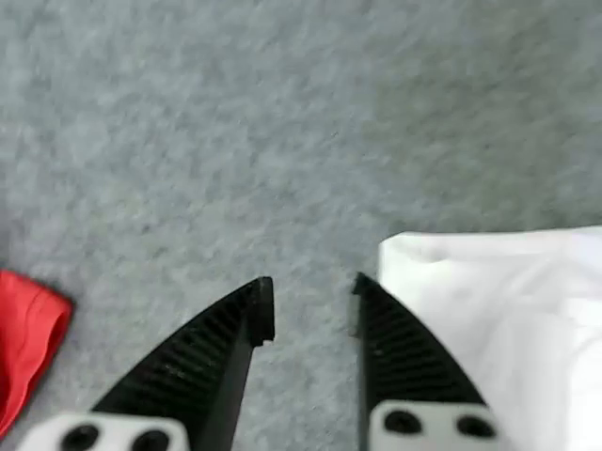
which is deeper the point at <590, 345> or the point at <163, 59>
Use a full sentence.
When the point at <590, 345> and the point at <163, 59> are compared by camera distance, the farther is the point at <590, 345>.
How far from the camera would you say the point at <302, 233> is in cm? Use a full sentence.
The point at <302, 233> appears at a camera distance of 21.9 centimeters.
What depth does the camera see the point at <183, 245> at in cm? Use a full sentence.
The z-distance from the camera to the point at <183, 245> is 22.0 centimeters.
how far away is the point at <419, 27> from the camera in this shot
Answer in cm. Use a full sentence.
Relative to the camera, the point at <419, 27> sits at a depth of 20.1 centimeters.
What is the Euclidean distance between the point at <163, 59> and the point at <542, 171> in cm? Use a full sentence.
The distance separating the point at <163, 59> and the point at <542, 171> is roughly 19.3 centimeters.
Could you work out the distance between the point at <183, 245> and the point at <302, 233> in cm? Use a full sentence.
Going straight from the point at <183, 245> to the point at <302, 233> covers 6.1 centimeters.
